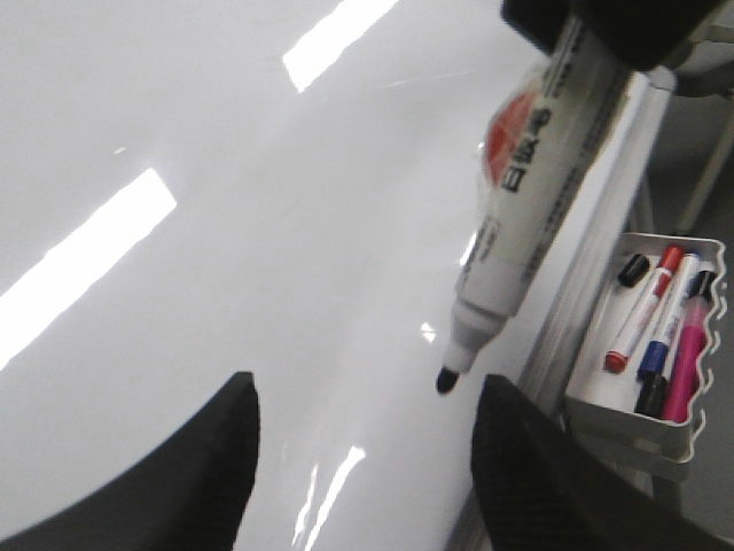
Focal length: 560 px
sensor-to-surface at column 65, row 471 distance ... 188 mm
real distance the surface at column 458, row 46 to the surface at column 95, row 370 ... 305 mm
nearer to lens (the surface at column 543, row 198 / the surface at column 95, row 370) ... the surface at column 543, row 198
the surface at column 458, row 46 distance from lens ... 390 mm
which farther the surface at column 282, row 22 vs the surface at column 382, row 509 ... the surface at column 282, row 22
